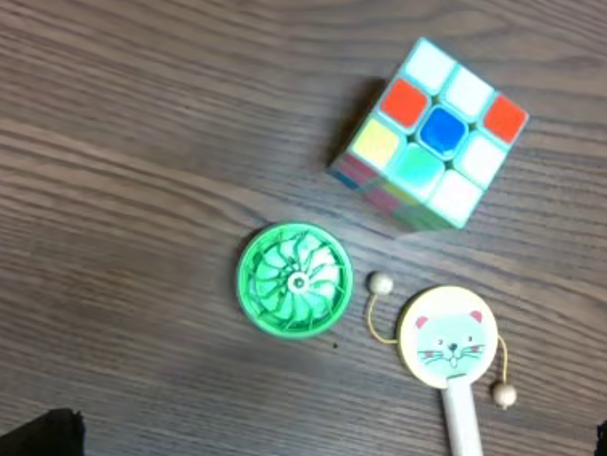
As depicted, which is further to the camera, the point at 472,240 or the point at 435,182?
the point at 472,240

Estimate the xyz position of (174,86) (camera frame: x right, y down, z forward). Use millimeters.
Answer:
(-59, -66, 252)

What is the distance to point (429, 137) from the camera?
204 mm

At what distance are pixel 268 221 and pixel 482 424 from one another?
152mm

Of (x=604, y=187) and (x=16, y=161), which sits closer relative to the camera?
(x=16, y=161)

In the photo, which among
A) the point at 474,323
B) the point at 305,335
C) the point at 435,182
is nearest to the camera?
the point at 435,182

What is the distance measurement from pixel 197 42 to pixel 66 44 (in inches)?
2.27

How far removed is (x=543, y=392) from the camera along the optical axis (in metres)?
0.264

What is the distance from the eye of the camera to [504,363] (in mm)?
260

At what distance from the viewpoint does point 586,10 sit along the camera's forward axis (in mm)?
273

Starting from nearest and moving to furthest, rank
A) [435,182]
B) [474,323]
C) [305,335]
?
1. [435,182]
2. [305,335]
3. [474,323]

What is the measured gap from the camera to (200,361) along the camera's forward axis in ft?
0.814

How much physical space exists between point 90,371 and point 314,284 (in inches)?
4.35

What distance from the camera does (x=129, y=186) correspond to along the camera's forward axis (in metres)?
0.248

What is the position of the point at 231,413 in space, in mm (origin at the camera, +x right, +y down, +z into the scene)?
(-34, 88, 249)

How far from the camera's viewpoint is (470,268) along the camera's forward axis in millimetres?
262

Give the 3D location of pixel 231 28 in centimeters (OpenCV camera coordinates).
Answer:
(-3.4, -9.4, 25.5)

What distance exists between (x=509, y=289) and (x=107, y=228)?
20.0cm

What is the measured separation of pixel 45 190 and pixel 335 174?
131mm

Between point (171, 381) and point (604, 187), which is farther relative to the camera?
point (604, 187)

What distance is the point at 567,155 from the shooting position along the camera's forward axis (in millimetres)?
269

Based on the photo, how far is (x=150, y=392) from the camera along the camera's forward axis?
246mm

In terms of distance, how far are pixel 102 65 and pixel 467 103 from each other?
165mm
